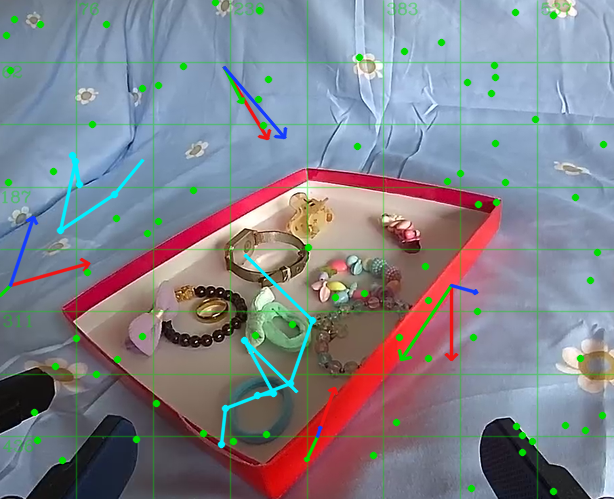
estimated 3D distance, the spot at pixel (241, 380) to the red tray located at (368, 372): 8 centimetres.
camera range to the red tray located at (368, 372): 18 centimetres.
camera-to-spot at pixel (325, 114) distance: 62 centimetres.
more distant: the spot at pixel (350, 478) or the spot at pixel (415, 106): The spot at pixel (415, 106).
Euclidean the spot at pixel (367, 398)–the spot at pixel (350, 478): 5 centimetres.
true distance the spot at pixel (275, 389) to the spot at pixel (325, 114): 50 centimetres.
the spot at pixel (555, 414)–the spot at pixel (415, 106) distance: 50 centimetres.
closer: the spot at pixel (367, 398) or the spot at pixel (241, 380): The spot at pixel (367, 398).
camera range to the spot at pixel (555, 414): 16 centimetres.
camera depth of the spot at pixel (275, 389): 21 centimetres.
